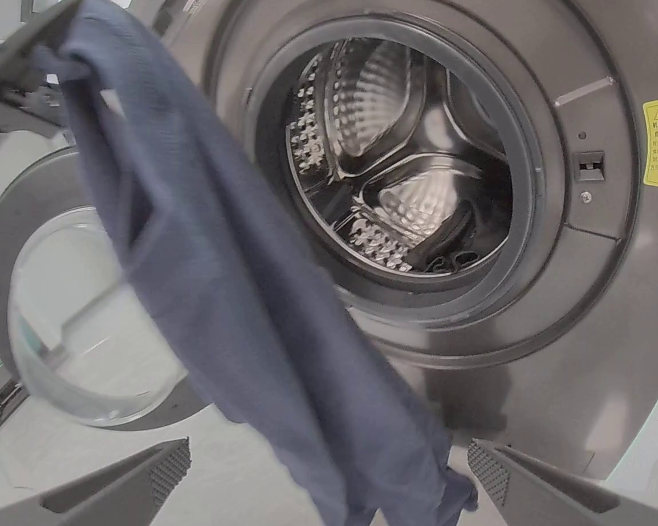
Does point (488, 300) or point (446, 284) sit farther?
point (446, 284)

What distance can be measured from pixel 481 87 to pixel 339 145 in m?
0.458

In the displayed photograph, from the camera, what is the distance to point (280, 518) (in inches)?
16.98

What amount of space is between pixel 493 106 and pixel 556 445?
0.410 metres

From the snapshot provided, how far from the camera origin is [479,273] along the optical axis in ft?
1.026

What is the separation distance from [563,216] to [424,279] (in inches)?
8.30

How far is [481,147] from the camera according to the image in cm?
43.7

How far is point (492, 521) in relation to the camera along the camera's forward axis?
31.2 cm

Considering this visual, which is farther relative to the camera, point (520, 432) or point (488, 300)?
point (520, 432)

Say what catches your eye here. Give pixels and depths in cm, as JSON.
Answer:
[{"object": "drum", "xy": [396, 170], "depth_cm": 57.0}]

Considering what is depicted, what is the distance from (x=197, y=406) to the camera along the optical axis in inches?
16.98

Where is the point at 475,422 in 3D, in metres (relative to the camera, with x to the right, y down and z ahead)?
(0.213, 0.225, 0.368)

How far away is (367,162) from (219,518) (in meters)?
0.796

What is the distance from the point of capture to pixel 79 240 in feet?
1.028

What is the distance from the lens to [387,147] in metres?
0.545

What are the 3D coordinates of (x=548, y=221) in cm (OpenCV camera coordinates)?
(16.3, -3.4, 19.3)

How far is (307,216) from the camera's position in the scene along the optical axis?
42.8 cm

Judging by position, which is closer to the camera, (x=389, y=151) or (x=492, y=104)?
(x=492, y=104)
